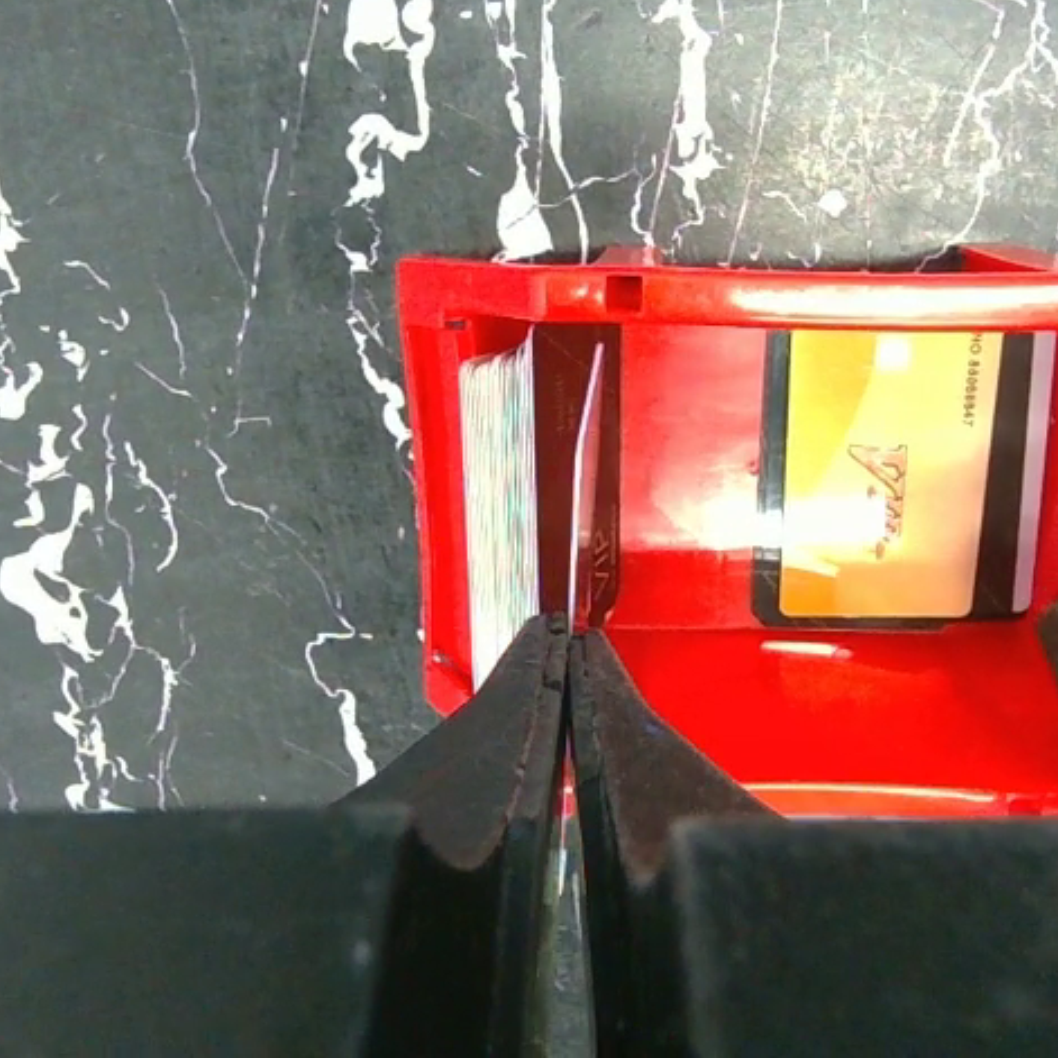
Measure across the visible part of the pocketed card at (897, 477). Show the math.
Real size ≈ 7.5 cm
Edges: (759, 471), (1040, 485)
Size in the image = √((1040 − 759)² + (485 − 471)²) = 281 px
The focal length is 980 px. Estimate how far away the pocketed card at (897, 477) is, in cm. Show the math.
Distance = focal length × real size ÷ size in the image = 980 × 7.5 ÷ 281 = 26.2 cm
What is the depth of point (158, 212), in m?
0.26
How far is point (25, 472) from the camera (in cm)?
28.8
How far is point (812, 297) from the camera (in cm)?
17.8
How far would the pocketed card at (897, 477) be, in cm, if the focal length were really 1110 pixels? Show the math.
Distance = focal length × real size ÷ size in the image = 1110 × 7.5 ÷ 281 = 29.6 cm
